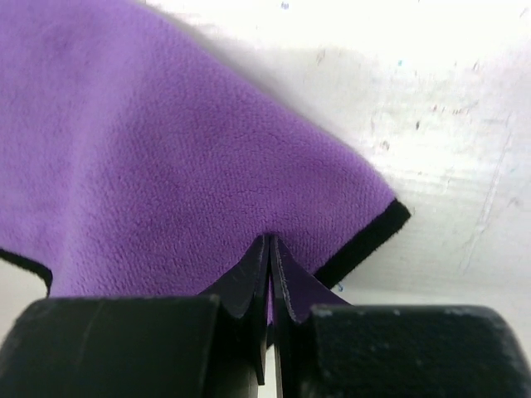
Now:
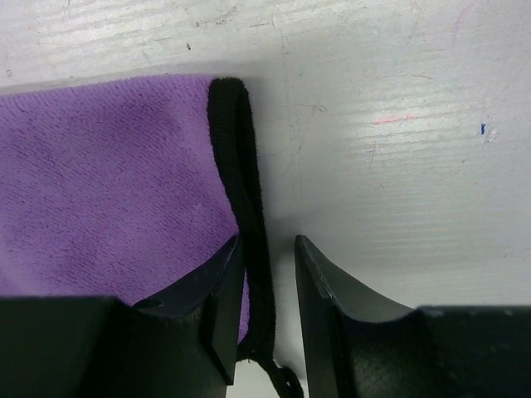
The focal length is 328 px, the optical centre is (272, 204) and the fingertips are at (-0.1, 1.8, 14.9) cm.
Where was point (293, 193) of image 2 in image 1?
[458, 268]
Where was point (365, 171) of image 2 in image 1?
out of view
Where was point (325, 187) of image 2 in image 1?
[490, 269]
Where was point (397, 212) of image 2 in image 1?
out of view
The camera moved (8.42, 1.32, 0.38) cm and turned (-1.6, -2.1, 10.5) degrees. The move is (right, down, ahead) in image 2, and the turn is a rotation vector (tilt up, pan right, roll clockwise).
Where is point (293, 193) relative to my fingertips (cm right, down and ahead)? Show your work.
In image 1: (458, 268)
Lens distortion: small
Without the rotation = (458, 268) rotated by (1.6, 2.1, -10.5) degrees = (481, 223)
Parallax in x = 481 − 293 = 188 px
Pixels from centre = 481 − 272 = 209 px
Depth = (focal length × move right − pixels from centre × move ahead) / parallax = (328 × 8.42 − 209 × 0.38) / 188 = (2761.76 − 79.42) / 188 = 2682.34 / 188 = 14.3 cm
Right of the camera = (x − centre x) × depth / focal length = (293 − 272) × 14.3 / 328 = 0.9 cm
Down from the camera = (y − centre y) × depth / focal length = (193 − 204) × 14.3 / 328 = -0.5 cm
Offset = (right, down, depth) − fingertips = (0.9, -0.5, 14.3) − (-0.1, 1.8, 14.9) = (1.0, -2.3, -0.6) cm
Would the fingertips close on that exact spot? no
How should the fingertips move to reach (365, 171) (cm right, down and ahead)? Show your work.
In image 1: out of view, so can't triangulate
Depth by eye ≈ 13.3 cm
Right of the camera = (x − centre x) × depth / focal length = (365 − 272) × 13.3 / 328 = 3.8 cm
Down from the camera = (y − centre y) × depth / focal length = (171 − 204) × 13.3 / 328 = -1.3 cm
Offset = (right, down, depth) − fingertips = (3.8, -1.3, 13.3) − (-0.1, 1.8, 14.9) = (3.9, -3.1, -1.6) cm
Would the fingertips close on that exact spot? no
